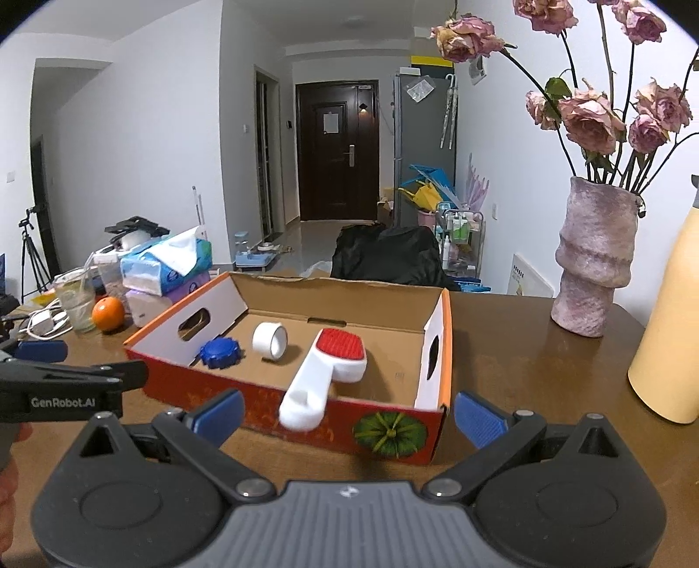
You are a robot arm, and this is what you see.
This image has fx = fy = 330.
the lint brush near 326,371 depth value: 25.4cm
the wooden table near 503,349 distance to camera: 40.6cm
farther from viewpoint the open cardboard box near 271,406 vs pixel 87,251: pixel 87,251
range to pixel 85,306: 44.9cm
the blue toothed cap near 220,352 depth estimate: 37.4cm
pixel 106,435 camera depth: 6.7cm
